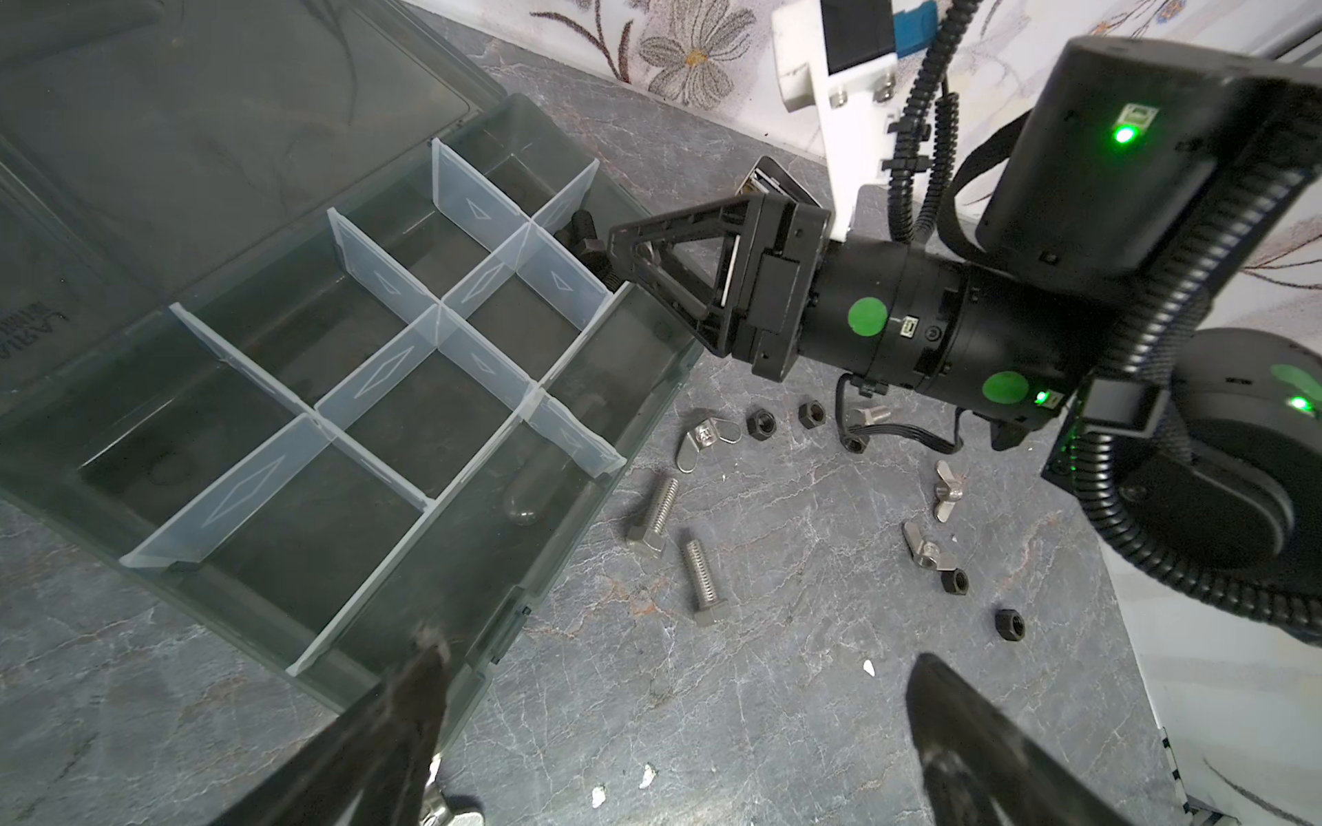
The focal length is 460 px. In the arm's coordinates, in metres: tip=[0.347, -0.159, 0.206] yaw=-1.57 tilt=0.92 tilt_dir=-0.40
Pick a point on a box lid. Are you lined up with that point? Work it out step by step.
Box lid: at (214, 107)
Going straight down, the gripper lands at: (524, 628)
Gap right in the image ~ -0.191 m
Gap up in the image ~ 0.257 m
Image right, in the arm's axes = (cos(yaw), sin(yaw)) = (cos(-1.57), sin(-1.57)) = (0.001, -1.000)
Image up, in the arm's axes = (-sin(yaw), cos(yaw)) = (1.000, 0.001)
Move = gap right * image right + gap up * image up = -0.191 * (0.001, -1.000) + 0.257 * (1.000, 0.001) = (0.257, 0.191) m
Target = tip + move = (0.347, -0.159) + (0.257, 0.191) = (0.604, 0.032) m
Length of the move = sqrt(0.257**2 + 0.191**2) = 0.320 m
Lined up (within 0.02 m)? 0.320 >= 0.02, so no
